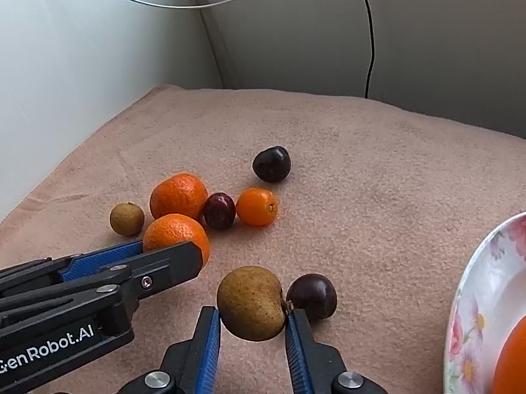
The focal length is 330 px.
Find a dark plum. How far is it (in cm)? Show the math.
Location: (219, 210)
Edges: (219, 192), (219, 229)
Apparent span = 229 - 192 = 37 px
True span ~ 2.5 cm
Distance from the camera = focal length * true span / apparent span = 330 * 2.5 / 37 = 22.3 cm
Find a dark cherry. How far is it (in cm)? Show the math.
Location: (313, 294)
Edges: (295, 279), (333, 312)
Apparent span = sqrt((333 - 295)**2 + (312 - 279)**2) = 50 px
True span ~ 2.5 cm
Distance from the camera = focal length * true span / apparent span = 330 * 2.5 / 50 = 16.5 cm
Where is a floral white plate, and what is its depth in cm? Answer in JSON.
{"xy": [516, 262], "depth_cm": 12.8}
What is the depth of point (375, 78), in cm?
37.9
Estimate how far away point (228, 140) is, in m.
0.288
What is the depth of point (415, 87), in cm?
35.5
